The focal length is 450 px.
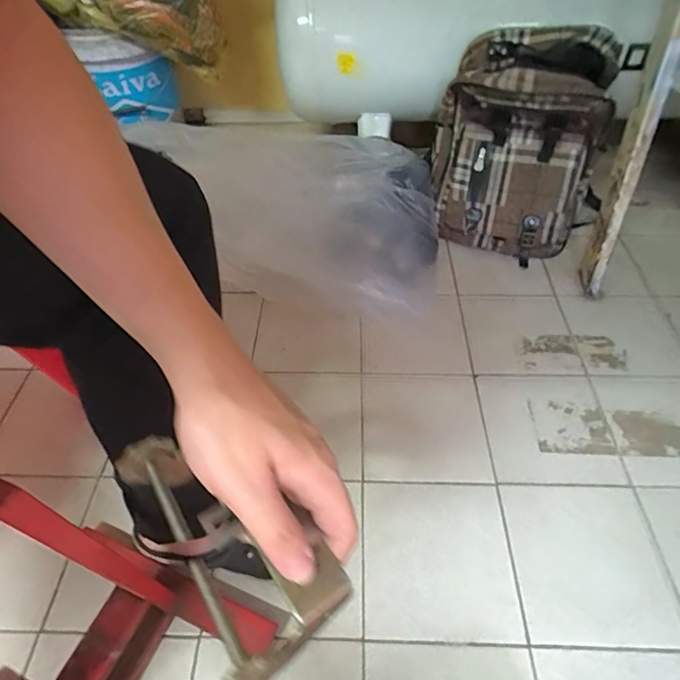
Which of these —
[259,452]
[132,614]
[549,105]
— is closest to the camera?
[259,452]

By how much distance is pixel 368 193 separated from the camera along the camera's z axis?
0.842m

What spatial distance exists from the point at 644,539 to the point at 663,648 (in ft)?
0.403

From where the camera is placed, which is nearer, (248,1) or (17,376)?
(17,376)

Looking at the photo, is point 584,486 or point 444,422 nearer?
point 584,486

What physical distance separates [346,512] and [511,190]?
842 millimetres

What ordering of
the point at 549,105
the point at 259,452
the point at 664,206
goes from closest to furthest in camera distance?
the point at 259,452, the point at 549,105, the point at 664,206

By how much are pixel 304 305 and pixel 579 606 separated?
0.595 meters

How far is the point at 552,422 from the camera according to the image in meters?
0.712

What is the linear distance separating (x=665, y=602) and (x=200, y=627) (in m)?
0.562

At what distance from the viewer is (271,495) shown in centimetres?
20.7

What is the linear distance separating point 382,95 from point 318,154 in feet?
1.028

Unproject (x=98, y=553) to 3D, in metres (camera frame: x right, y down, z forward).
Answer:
(-0.205, 0.181, 0.380)

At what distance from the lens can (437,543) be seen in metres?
0.611

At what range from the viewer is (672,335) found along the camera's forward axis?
787 mm

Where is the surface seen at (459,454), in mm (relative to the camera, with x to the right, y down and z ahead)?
(184, 176, 692)

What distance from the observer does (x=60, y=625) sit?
1.854 feet

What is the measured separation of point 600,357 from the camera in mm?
783

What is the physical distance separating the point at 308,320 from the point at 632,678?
0.654 metres

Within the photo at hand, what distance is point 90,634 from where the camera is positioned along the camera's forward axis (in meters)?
0.461

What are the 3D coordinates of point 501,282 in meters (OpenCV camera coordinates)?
(0.329, -0.117, 0.913)

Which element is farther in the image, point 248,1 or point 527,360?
point 248,1

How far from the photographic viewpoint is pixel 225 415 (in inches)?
8.18
